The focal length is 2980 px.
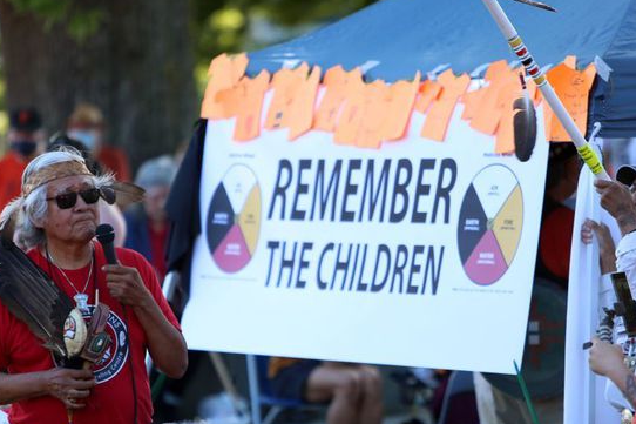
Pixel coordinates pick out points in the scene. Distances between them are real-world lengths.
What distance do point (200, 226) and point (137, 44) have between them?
34.7ft

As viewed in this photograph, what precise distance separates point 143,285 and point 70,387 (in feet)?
1.60

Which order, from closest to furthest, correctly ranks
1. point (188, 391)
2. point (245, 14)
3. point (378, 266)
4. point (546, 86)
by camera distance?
1. point (546, 86)
2. point (378, 266)
3. point (188, 391)
4. point (245, 14)

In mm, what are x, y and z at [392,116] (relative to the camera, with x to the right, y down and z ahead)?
(317, -404, 12686)

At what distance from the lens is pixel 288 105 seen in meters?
13.6

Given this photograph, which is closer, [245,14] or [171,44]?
[171,44]

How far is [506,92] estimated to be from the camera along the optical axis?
38.9ft

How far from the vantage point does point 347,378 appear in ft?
57.3

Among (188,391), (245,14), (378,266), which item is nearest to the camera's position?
(378,266)

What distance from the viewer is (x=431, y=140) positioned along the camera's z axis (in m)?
12.4

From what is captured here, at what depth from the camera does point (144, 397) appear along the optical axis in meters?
9.46

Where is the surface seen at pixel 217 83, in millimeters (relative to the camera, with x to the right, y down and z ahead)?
(-482, -614, 14320)

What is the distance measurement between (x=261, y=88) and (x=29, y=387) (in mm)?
5054

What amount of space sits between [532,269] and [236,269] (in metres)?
2.56

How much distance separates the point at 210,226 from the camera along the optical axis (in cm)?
1412

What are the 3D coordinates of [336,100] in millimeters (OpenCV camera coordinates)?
(81, -494, 13223)

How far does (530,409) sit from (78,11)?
12.7 meters

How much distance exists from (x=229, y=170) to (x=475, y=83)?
6.89 ft

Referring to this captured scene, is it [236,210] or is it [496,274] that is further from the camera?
[236,210]

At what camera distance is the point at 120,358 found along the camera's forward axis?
9.33 m

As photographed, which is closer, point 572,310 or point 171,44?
point 572,310

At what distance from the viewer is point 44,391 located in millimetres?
9013

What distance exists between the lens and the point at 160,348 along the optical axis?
9.45 m
